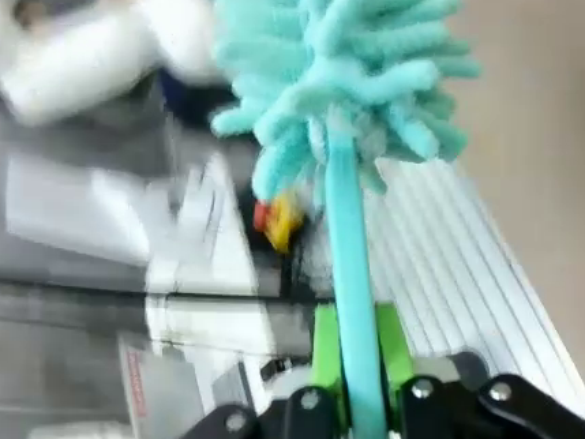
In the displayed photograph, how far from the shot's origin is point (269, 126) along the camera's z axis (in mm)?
144

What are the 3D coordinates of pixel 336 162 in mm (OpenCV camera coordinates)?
(12, -15, 135)

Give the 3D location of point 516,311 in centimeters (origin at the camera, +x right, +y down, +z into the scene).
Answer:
(24.2, 10.4, 50.0)

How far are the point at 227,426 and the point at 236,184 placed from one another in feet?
3.526

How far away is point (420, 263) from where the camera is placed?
65.7cm

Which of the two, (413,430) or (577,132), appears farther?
(577,132)

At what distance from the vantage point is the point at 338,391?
112 mm

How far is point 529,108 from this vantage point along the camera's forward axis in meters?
0.504

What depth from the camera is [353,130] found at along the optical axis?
13.7cm

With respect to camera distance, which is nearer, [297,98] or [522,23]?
[297,98]

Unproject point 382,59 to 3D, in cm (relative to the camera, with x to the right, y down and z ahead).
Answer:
(2.6, -4.6, 13.7)

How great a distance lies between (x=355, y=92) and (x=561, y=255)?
0.406m

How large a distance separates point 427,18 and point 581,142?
39.1cm

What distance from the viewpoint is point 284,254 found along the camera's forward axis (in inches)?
41.47

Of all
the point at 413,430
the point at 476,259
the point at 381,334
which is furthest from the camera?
the point at 476,259

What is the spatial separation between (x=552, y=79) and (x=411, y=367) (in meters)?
0.482

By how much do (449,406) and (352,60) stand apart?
9.5 centimetres

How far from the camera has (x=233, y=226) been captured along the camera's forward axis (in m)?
1.092

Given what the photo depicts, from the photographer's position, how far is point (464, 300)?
1.874 feet

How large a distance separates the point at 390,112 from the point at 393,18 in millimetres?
30

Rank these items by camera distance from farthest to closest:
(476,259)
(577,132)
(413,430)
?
(476,259)
(577,132)
(413,430)

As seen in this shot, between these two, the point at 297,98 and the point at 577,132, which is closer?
the point at 297,98

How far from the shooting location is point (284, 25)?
0.149 m
